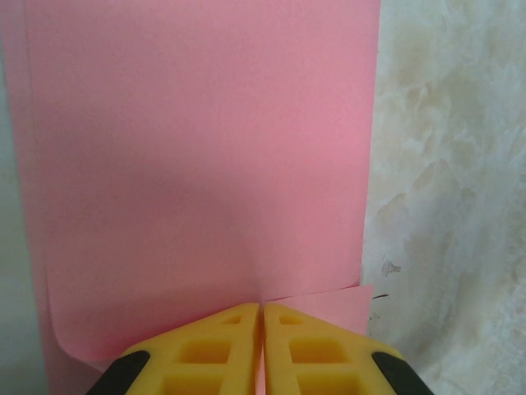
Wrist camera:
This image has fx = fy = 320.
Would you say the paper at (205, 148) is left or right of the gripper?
Left
